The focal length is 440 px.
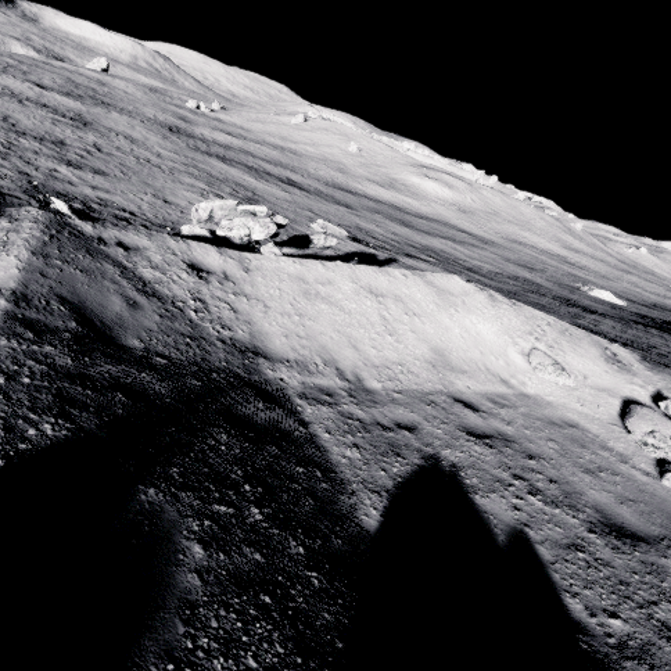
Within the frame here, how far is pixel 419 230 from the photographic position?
62570mm

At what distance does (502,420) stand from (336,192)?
65.9 m

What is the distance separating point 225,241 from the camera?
1390cm

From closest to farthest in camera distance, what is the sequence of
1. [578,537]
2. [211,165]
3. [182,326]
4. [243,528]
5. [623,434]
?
1. [243,528]
2. [578,537]
3. [182,326]
4. [623,434]
5. [211,165]

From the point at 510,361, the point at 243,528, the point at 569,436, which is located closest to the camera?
the point at 243,528

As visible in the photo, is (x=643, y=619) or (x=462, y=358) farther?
(x=462, y=358)

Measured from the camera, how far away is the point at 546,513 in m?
6.12

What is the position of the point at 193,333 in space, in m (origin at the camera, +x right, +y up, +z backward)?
(-2.24, 0.04, -6.88)

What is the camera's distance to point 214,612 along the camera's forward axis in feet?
10.1

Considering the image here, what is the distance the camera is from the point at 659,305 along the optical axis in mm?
77866

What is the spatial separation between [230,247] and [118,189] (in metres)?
21.3

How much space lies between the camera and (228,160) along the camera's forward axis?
60660 millimetres

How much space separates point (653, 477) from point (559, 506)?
297 cm

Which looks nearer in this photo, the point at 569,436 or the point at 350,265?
the point at 569,436

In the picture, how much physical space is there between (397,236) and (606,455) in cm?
4624

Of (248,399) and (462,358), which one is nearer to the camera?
(248,399)

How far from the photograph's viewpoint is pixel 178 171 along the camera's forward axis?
4270 centimetres

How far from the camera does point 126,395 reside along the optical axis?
471 centimetres

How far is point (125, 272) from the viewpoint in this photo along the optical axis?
7.30 meters

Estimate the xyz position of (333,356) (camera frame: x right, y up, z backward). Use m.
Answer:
(-0.05, -0.38, -8.16)

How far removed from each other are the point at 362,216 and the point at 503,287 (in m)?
20.8

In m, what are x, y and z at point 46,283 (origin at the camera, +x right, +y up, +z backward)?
(-3.93, 0.71, -5.80)

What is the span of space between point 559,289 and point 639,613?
192 ft
